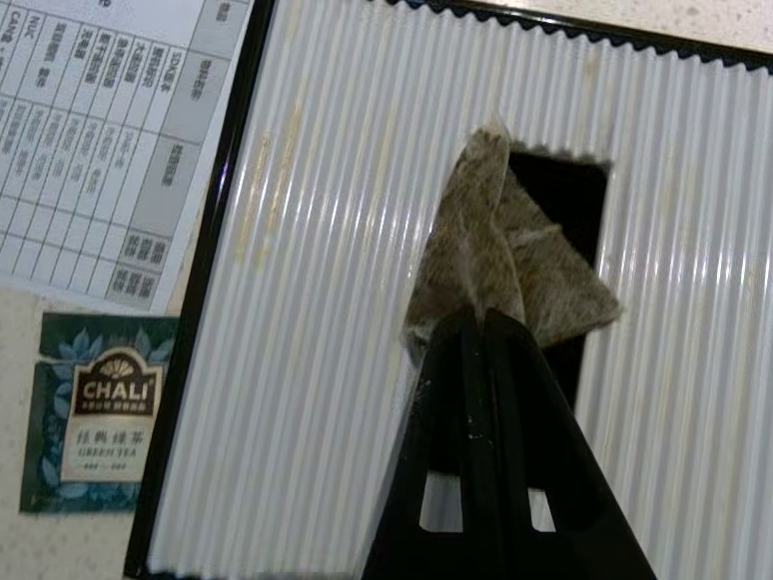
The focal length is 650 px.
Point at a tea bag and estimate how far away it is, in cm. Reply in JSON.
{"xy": [498, 251], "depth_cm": 13.0}
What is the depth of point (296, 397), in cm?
13.5
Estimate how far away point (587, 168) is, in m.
0.145
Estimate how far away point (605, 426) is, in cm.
13.6
